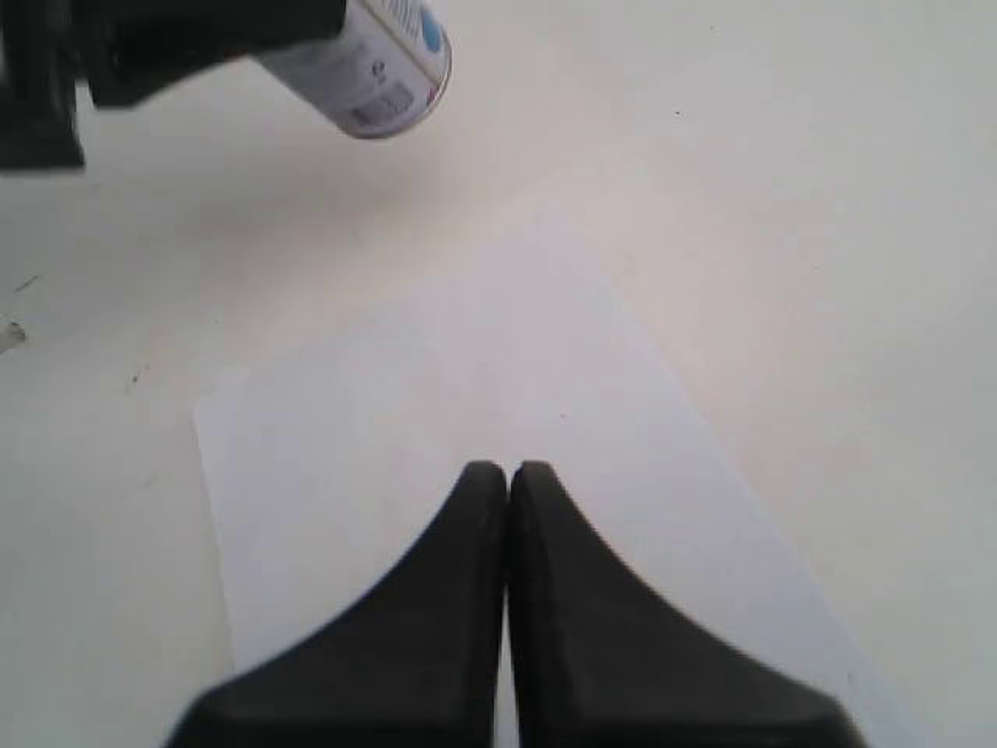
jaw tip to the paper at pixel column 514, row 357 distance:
24.2cm
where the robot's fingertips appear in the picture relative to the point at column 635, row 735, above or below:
above
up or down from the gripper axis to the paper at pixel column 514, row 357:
down
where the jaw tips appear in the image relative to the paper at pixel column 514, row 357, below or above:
below
